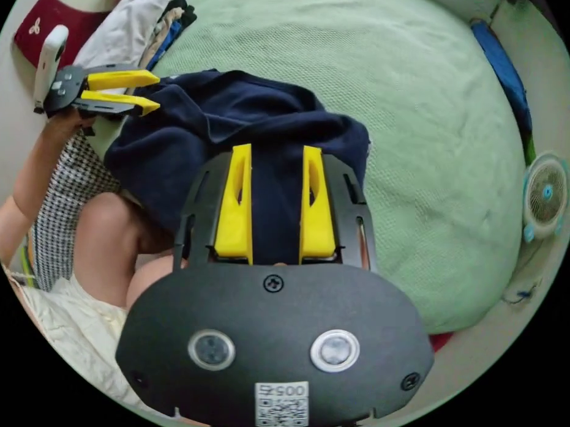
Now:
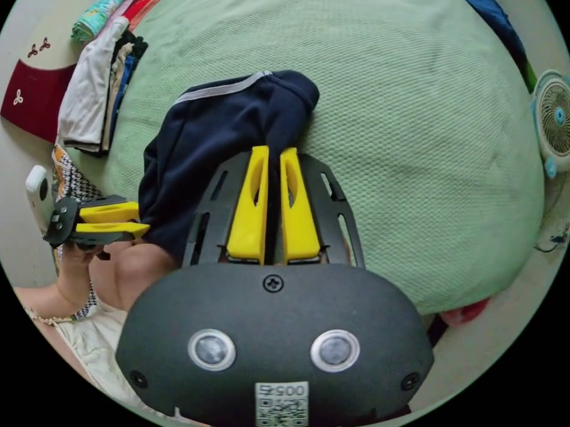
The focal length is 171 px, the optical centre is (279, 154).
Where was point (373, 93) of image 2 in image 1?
[419, 144]
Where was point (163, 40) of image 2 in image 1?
[216, 19]
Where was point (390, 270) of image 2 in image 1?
[402, 290]
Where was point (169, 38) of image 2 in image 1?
[224, 19]
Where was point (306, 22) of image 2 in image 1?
[372, 59]
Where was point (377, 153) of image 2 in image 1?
[416, 195]
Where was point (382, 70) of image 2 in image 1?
[428, 125]
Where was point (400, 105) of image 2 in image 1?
[435, 159]
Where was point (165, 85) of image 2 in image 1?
[216, 67]
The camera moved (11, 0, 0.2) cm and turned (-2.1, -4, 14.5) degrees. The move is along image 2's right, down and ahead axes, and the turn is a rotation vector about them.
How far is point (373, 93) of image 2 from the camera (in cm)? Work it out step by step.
Match in image 1: (419, 144)
Lens distortion: too large to triangulate
Estimated depth ≈ 22.0 cm
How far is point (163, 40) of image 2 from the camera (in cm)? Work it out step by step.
Match in image 1: (216, 19)
Lens distortion: too large to triangulate
Estimated depth ≈ 39.9 cm
